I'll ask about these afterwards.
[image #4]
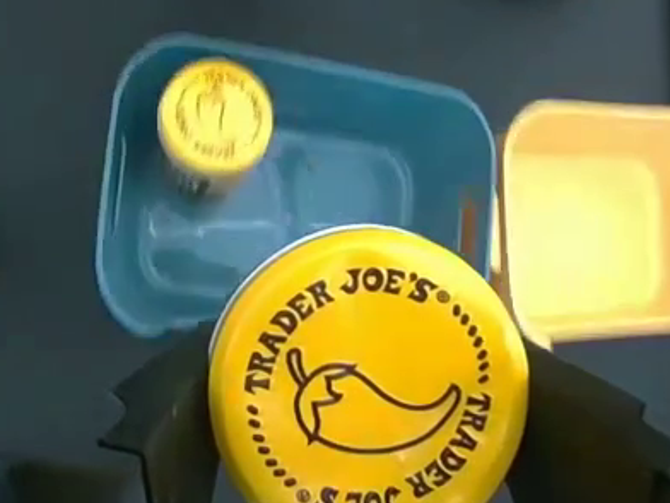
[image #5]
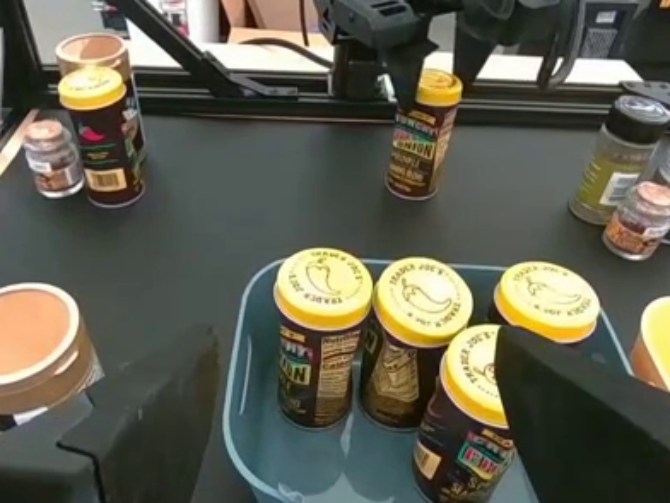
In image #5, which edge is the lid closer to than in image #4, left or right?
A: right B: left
A
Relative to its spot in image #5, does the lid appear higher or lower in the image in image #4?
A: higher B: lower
A
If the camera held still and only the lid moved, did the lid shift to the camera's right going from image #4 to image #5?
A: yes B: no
A
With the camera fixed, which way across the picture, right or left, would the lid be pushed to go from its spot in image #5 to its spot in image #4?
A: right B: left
B
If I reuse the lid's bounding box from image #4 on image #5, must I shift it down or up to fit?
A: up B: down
B
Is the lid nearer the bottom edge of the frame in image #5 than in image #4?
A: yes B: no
A
